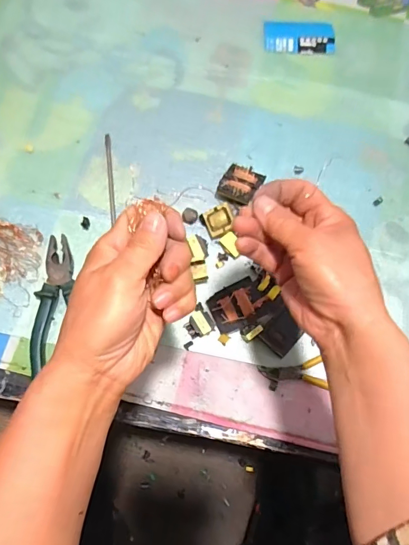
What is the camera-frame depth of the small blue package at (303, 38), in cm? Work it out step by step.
Edge pixels: (263, 37), (334, 38)
True size across the line of sight: about 11.0 cm
Size in pixels = sqrt((334 - 263)^2 + (38 - 37)^2) = 71 px
Focal length: about 420 px
Distance from the camera = focal length * true size / size in pixels = 420 * 11.0 / 71 = 65.1 cm
